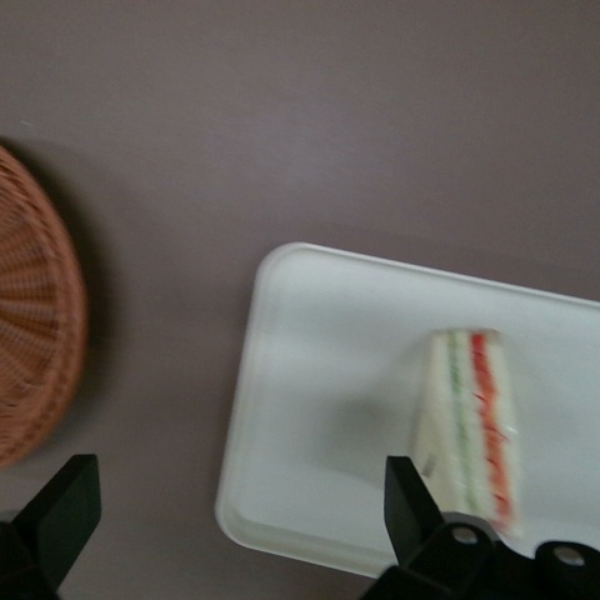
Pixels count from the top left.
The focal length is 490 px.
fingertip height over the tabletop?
To bring its tips level with the tabletop, the hand must descend 23.0 cm.
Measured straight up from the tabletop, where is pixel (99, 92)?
Relative to the tabletop, the height of pixel (99, 92) is 0.0 cm.
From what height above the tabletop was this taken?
The lens's height over the tabletop is 38.0 cm.
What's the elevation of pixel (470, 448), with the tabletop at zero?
Relative to the tabletop, the height of pixel (470, 448) is 7.0 cm.
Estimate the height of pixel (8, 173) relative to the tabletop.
Measured up from the tabletop, pixel (8, 173) is at 5.4 cm.
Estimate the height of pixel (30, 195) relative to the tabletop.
Measured up from the tabletop, pixel (30, 195) is at 5.9 cm.
